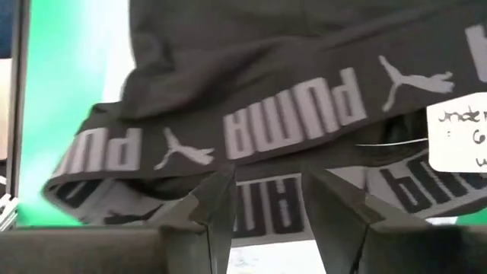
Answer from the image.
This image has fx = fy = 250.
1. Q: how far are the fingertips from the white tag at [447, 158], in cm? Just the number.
8.6
